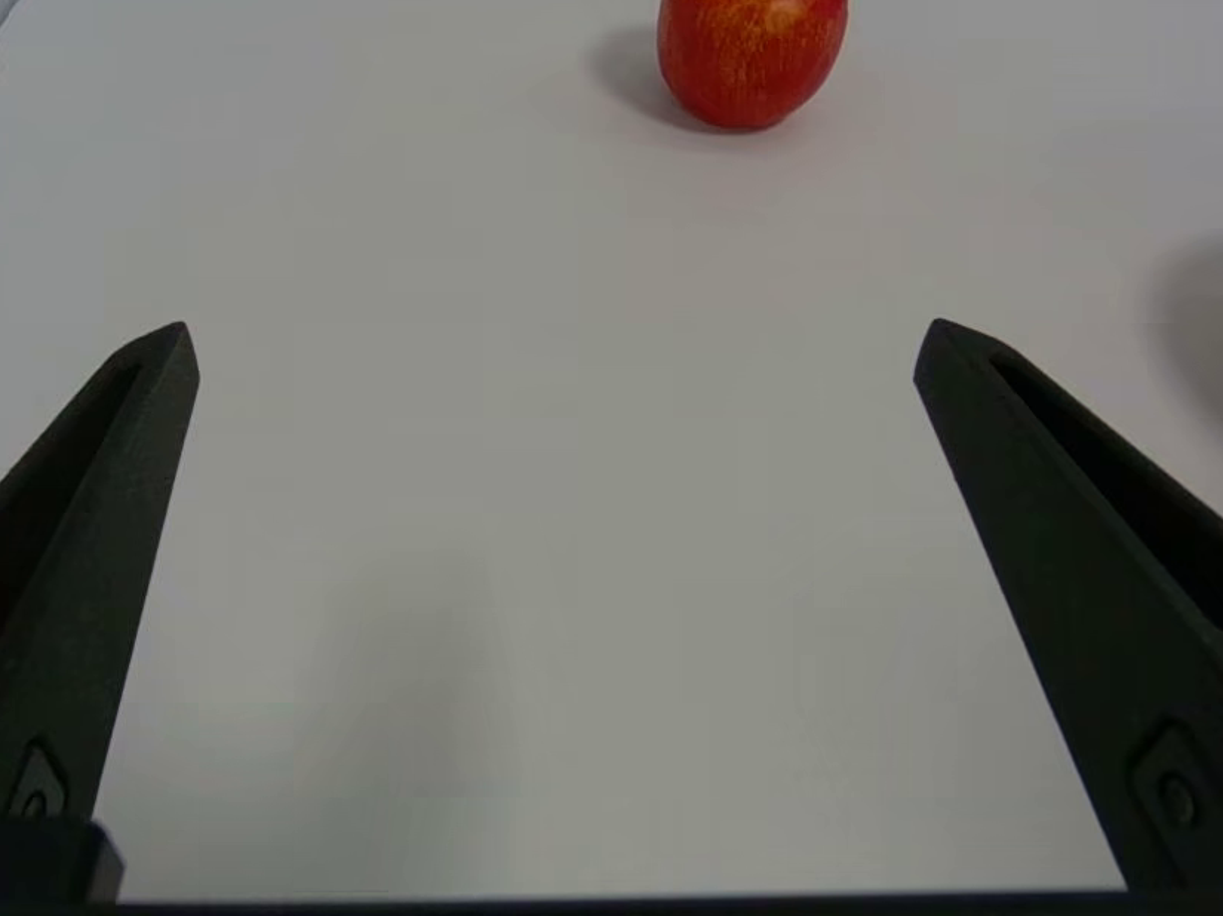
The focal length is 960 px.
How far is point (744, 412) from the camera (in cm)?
32.4
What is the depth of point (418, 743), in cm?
25.1
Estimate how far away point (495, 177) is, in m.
0.403
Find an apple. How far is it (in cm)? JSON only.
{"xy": [750, 28], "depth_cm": 38.0}
